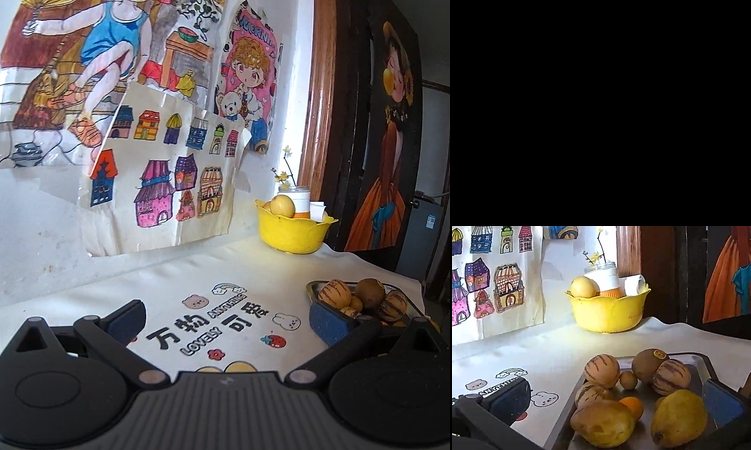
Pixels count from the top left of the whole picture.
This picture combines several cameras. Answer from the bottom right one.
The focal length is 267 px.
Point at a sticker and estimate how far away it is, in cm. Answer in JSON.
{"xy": [659, 354], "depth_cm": 38.1}
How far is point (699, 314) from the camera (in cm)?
96.5
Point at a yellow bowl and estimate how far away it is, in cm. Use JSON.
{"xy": [609, 313], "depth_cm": 59.2}
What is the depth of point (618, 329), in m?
0.622
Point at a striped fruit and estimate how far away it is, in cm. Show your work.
Position in the image: (601, 369)
Endpoints: (587, 362), (619, 376)
Size in the image = sqrt((619 - 587)^2 + (376 - 362)^2) = 35 px
True size: about 5.0 cm
Depth = focal length * true size / size in the image = 267 * 5.0 / 35 = 38.1 cm
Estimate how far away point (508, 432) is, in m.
0.064
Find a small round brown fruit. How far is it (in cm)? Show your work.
Position in the image: (627, 379)
Endpoints: (621, 371), (634, 389)
Size in the image = sqrt((634 - 621)^2 + (389 - 371)^2) = 22 px
True size: about 3.2 cm
Depth = focal length * true size / size in the image = 267 * 3.2 / 22 = 38.8 cm
